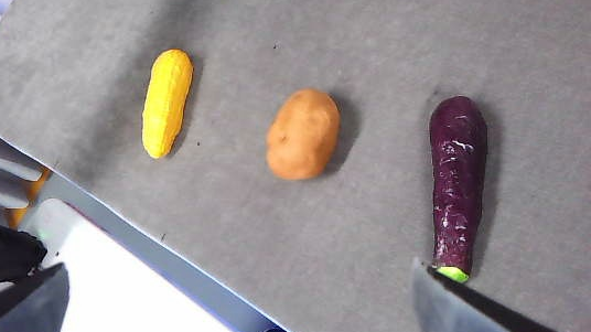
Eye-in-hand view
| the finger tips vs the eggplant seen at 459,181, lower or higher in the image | lower |
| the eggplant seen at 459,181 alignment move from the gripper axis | right by 166 mm / down by 70 mm |
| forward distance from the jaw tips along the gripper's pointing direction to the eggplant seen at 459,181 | 246 mm |
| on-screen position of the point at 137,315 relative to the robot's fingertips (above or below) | below |
